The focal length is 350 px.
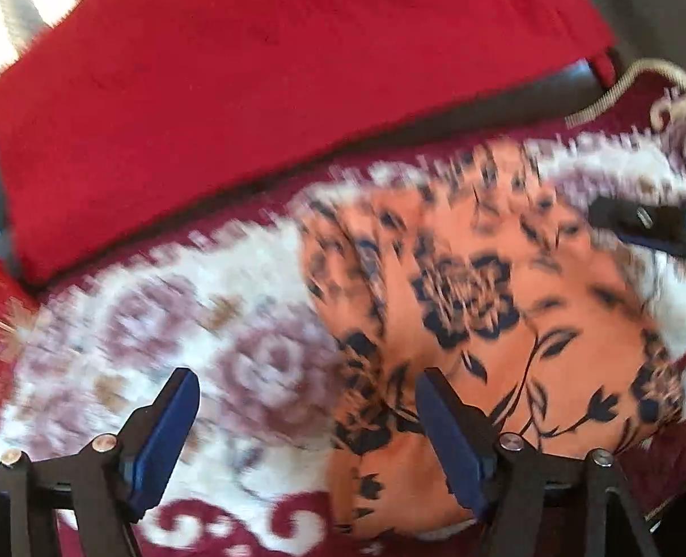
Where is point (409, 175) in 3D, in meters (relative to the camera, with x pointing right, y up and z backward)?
(0.083, 0.124, -0.407)

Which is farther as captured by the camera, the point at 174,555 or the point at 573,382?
the point at 174,555

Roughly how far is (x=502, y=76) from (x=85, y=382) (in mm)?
694

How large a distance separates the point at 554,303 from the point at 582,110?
50.0cm

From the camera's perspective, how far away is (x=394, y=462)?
0.136 meters

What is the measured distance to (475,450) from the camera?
0.245 ft

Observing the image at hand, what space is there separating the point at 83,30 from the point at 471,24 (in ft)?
2.270

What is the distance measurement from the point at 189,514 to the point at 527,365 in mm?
260

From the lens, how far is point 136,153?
46.0 centimetres

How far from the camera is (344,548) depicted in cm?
17.7

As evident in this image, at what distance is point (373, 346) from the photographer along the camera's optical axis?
0.601ft

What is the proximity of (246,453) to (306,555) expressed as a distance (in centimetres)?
9.5

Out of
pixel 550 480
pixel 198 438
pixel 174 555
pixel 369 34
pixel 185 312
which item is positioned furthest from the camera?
pixel 369 34

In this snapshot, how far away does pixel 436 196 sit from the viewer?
0.252m

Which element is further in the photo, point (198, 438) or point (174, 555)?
point (198, 438)

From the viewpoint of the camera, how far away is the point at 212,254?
41.1 cm

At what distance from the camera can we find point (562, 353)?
153 mm

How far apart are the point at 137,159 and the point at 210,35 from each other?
234mm

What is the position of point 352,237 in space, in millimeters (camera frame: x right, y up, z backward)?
(6, 27, -227)

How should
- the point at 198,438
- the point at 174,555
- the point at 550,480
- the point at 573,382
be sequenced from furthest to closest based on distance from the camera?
the point at 198,438 > the point at 174,555 > the point at 573,382 > the point at 550,480

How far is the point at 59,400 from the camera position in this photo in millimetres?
291

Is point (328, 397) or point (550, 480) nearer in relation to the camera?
point (550, 480)

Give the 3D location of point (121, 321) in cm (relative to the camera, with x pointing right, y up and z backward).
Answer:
(-26.2, -5.2, -35.4)
